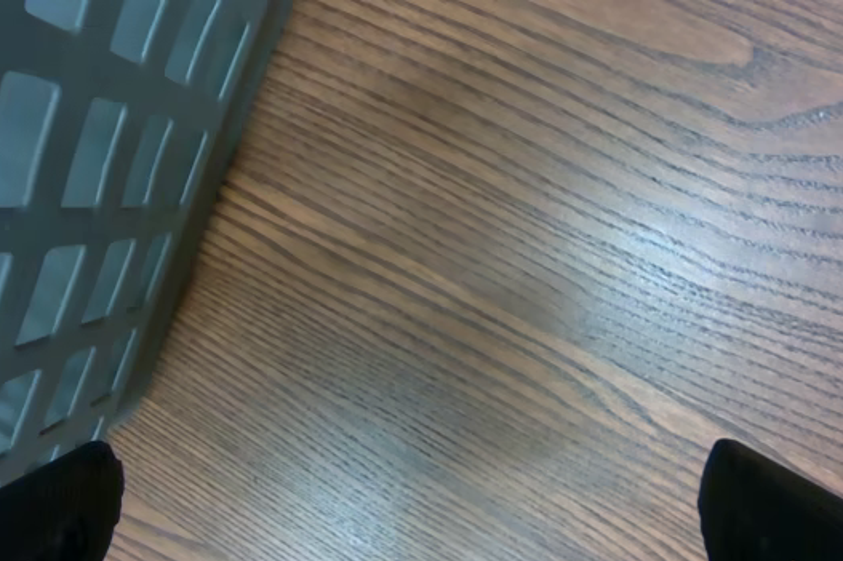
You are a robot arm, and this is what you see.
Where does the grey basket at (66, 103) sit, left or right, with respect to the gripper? left
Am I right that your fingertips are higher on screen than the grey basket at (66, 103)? no
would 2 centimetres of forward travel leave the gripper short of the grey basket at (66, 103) yes
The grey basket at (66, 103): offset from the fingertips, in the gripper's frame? left 6.7 centimetres, up 6.0 centimetres and forward 4.1 centimetres
